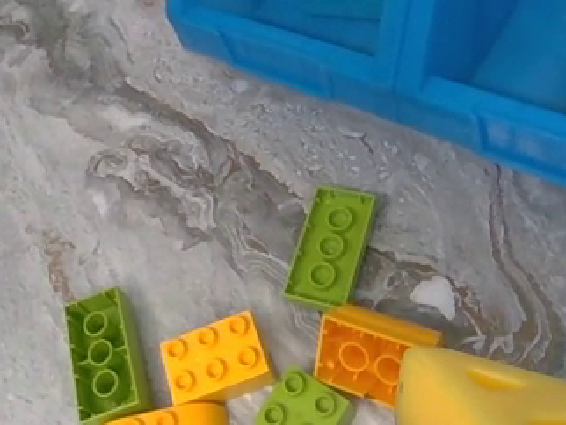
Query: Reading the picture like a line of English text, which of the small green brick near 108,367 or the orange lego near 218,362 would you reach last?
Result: the orange lego
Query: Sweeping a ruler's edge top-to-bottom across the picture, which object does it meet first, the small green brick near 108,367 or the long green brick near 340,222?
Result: the long green brick
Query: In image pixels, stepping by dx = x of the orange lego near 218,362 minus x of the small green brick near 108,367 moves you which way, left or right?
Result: right
